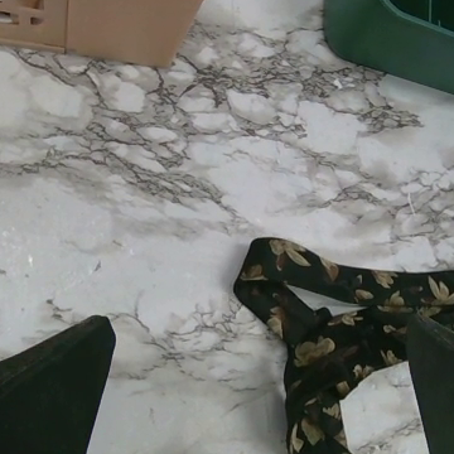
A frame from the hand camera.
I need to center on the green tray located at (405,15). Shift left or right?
Right

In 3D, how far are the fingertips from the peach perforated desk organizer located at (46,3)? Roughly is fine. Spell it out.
Twenty-four centimetres

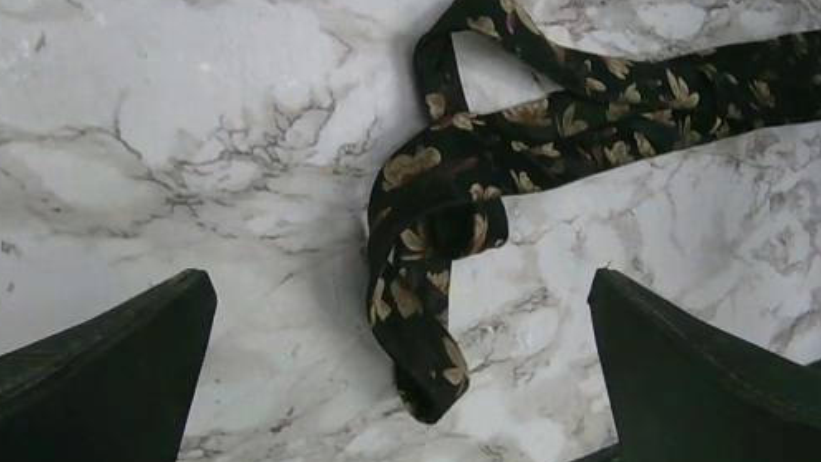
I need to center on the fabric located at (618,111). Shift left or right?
Right

